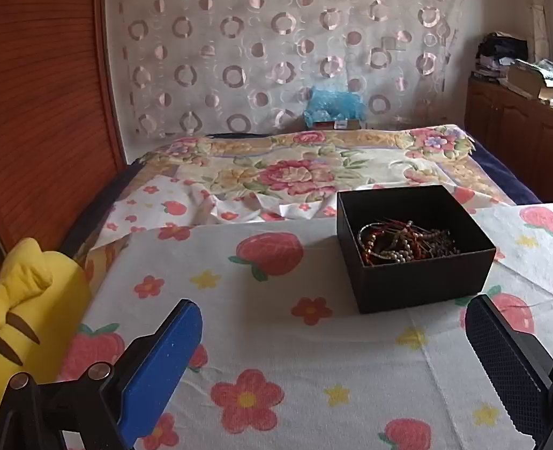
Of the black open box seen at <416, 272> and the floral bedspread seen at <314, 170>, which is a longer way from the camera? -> floral bedspread
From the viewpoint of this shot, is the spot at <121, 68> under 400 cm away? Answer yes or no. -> Yes
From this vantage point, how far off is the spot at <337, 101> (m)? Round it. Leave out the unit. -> 1.98
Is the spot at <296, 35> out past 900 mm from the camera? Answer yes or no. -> Yes
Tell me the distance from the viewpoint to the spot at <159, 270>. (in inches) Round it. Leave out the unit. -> 14
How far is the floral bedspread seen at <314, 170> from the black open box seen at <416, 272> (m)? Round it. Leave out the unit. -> 0.97
